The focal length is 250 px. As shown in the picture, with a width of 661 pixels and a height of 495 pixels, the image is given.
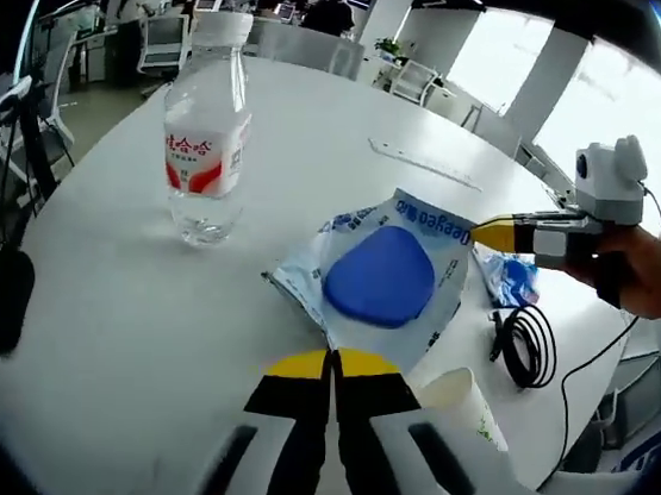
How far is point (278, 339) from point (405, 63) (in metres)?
3.294

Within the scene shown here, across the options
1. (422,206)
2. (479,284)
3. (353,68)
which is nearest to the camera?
(422,206)

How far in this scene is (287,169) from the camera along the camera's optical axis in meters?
0.302

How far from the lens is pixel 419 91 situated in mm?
2629

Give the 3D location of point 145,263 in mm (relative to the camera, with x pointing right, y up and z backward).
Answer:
(-152, -14, -166)

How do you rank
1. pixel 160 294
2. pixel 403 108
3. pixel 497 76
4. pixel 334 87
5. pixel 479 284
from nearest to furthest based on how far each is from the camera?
pixel 160 294 → pixel 479 284 → pixel 334 87 → pixel 403 108 → pixel 497 76

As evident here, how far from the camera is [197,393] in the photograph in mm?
126

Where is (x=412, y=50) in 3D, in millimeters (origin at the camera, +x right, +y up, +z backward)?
(1907, 4563, -4296)

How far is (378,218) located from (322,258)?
2.86 inches

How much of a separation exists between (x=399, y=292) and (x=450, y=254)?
2.77 inches

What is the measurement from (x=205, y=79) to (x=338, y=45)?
3.205ft

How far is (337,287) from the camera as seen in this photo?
184 mm

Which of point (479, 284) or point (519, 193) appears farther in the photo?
point (519, 193)

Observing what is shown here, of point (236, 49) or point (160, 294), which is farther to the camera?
point (160, 294)

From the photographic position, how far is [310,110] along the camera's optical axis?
1.498 feet

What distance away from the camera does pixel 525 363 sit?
22.0 cm

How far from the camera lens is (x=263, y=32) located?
0.682 m

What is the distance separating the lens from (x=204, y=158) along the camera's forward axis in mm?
128

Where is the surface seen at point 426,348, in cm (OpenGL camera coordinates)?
(7.8, -8.2, -18.2)

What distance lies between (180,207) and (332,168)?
0.732 feet

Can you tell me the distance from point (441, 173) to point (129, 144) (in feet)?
1.797

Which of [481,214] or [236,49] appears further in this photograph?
[481,214]

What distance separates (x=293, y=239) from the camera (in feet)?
0.769
